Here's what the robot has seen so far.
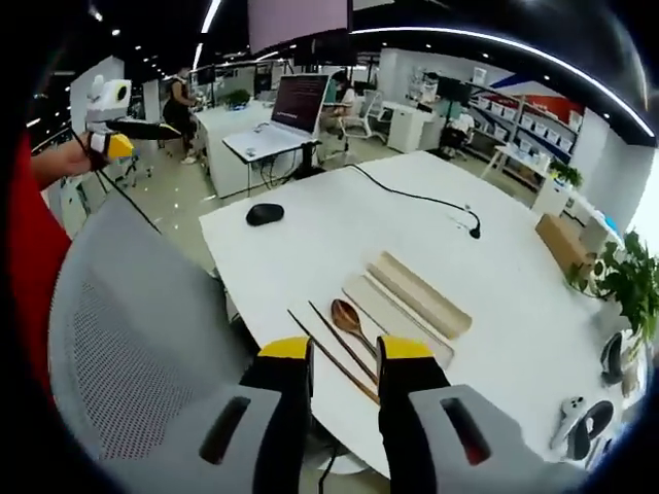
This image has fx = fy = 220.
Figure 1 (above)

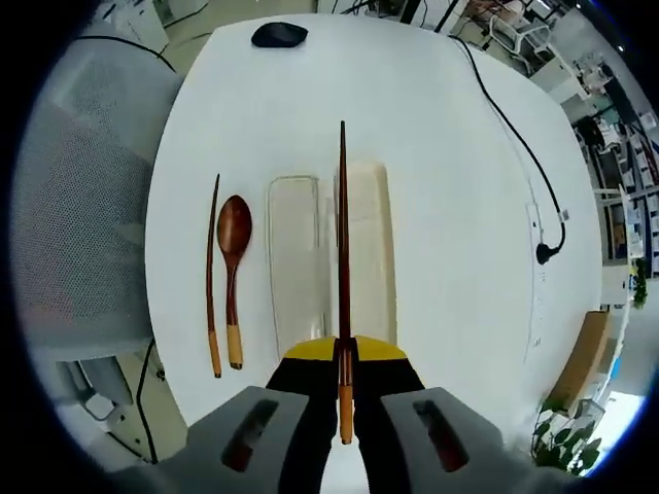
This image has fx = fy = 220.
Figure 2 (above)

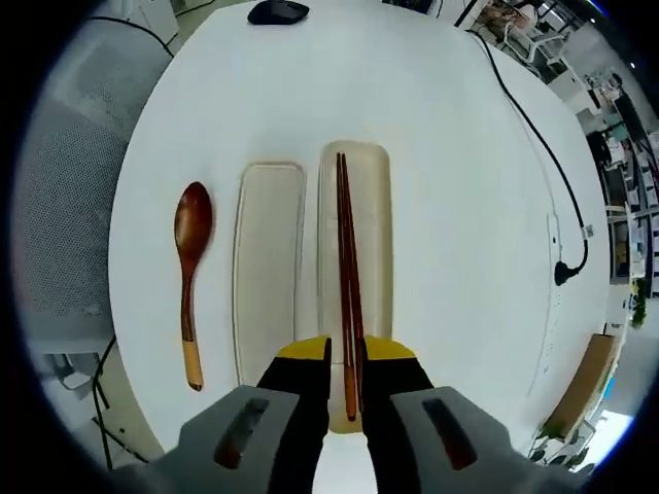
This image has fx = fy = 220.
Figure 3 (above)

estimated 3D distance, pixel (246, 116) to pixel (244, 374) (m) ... 0.237
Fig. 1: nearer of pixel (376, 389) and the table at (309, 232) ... pixel (376, 389)
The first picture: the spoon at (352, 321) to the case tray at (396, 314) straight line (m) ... 0.085
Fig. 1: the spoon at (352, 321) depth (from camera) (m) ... 0.337
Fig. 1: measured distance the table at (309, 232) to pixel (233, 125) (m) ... 1.933
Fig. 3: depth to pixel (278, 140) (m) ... 0.175
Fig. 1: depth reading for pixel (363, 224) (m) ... 0.556
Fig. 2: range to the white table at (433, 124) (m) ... 0.259
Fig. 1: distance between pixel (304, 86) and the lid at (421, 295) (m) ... 0.788
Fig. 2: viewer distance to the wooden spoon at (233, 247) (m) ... 0.202
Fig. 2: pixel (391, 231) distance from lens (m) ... 0.219
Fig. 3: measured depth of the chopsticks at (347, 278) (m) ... 0.156
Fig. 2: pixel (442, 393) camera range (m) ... 0.056
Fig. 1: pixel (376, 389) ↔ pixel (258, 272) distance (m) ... 0.306
